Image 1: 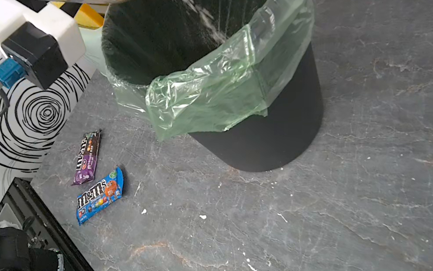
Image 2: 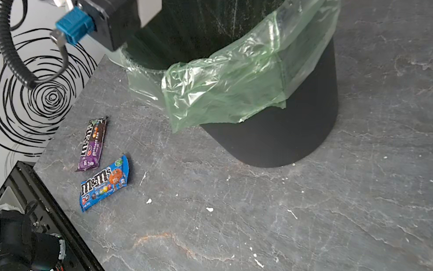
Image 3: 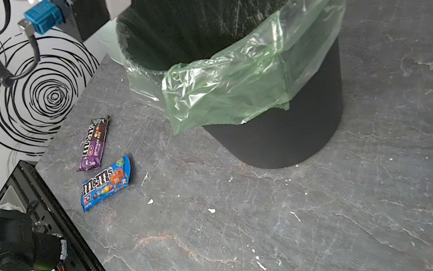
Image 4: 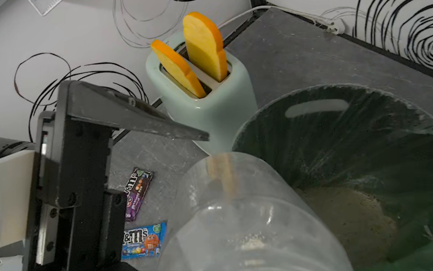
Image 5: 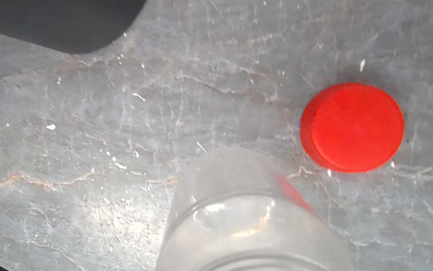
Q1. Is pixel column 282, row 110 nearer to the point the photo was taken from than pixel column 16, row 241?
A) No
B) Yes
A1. B

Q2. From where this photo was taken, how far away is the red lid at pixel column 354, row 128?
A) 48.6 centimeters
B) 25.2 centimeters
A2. B

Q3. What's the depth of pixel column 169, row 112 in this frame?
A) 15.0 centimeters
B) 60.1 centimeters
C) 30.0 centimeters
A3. C

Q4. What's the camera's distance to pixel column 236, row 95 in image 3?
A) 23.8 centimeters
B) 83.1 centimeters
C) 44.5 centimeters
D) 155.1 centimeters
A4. A

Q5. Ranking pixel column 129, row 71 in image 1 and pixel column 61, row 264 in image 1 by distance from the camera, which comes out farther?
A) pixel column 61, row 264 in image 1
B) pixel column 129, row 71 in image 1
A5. A

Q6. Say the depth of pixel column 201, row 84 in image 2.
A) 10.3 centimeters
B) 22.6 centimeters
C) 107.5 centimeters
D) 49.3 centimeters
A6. B

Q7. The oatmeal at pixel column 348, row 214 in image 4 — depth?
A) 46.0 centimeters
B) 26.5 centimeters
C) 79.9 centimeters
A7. A

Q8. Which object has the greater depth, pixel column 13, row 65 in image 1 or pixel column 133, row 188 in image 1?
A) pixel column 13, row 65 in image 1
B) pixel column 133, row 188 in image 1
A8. B

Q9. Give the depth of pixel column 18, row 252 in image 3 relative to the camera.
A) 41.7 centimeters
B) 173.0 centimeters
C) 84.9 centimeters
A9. A

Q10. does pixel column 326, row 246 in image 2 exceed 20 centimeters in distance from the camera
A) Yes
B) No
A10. A

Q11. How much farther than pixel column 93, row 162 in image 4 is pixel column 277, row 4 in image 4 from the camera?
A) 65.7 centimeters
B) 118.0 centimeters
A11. A

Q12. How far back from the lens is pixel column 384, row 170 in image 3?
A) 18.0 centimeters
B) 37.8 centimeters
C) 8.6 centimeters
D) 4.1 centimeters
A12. B

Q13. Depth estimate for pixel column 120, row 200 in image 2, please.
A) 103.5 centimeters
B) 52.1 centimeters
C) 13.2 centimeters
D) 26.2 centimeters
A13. B

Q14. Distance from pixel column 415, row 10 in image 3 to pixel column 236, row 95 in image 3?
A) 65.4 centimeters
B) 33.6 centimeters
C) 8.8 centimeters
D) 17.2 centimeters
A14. B

